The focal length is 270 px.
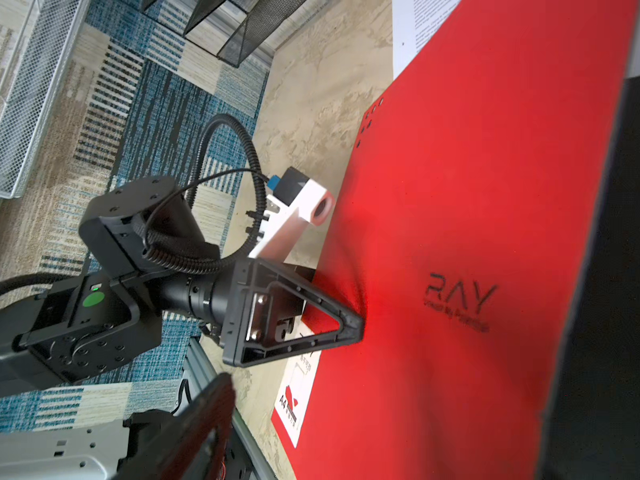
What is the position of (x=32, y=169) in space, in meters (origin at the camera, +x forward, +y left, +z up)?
(0.500, 0.495, 0.116)

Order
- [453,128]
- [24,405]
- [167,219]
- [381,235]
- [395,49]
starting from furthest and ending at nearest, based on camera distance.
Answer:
[24,405] > [395,49] > [167,219] > [381,235] > [453,128]

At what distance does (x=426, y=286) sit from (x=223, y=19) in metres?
0.780

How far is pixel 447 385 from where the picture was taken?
107 mm

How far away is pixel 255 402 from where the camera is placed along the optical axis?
16.49 inches

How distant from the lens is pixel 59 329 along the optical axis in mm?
227

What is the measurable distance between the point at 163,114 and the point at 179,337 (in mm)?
514

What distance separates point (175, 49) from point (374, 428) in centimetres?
81.0

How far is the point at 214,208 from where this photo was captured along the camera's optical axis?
2.393 ft

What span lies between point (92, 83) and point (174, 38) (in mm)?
200

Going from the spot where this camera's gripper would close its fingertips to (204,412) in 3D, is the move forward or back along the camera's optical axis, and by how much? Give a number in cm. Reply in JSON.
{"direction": "back", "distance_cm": 2.1}

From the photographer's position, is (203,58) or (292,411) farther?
(203,58)

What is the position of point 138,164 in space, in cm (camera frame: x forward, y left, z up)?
(63.5, 40.6, 16.0)

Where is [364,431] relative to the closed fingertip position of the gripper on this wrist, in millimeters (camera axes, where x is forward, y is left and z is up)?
(49, -19, -46)

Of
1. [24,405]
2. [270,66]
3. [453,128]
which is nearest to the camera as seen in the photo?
[453,128]

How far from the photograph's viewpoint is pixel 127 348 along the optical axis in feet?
0.809

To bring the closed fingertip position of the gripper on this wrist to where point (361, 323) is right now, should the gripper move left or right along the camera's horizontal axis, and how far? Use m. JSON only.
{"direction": "right", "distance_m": 0.022}

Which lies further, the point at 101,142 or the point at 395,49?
the point at 101,142

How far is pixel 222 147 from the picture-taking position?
728 millimetres

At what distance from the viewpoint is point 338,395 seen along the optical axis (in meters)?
0.177

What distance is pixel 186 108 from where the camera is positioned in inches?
26.55

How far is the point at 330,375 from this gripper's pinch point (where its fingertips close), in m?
0.106

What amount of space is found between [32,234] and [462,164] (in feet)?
2.472

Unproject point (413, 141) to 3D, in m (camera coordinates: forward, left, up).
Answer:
(0.173, -0.062, 0.061)

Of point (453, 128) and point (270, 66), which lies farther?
point (270, 66)

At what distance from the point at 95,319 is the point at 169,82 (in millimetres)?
606

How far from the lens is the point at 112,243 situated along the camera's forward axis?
217mm
